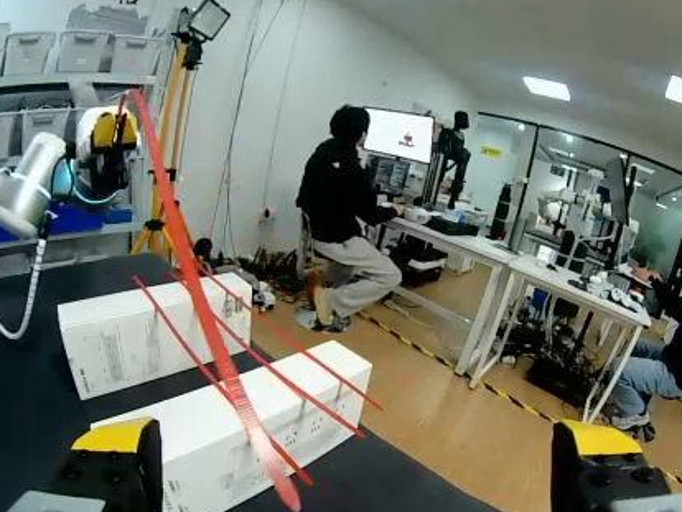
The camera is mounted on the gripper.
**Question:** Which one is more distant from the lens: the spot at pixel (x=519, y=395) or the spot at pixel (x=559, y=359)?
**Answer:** The spot at pixel (x=559, y=359) sits farther back.

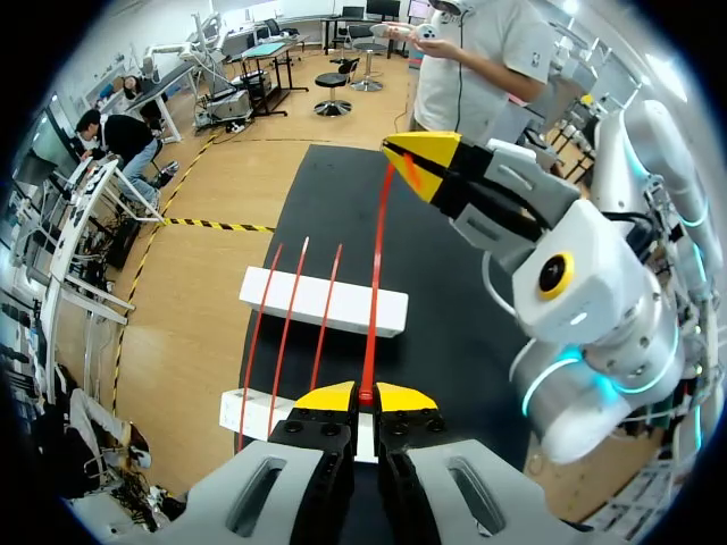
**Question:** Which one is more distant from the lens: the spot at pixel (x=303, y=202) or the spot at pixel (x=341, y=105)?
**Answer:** The spot at pixel (x=341, y=105) sits farther back.

